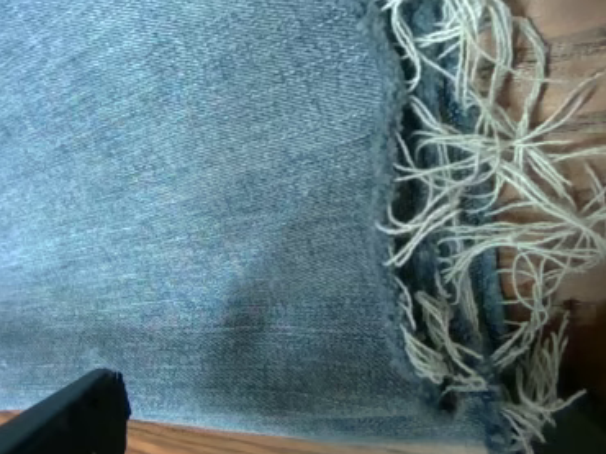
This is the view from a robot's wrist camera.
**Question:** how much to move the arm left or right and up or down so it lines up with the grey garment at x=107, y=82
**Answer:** The offset is 0.049 meters to the left and 0.047 meters up.

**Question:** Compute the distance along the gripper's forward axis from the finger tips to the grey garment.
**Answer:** Roughly 0.045 meters ahead of the tips.

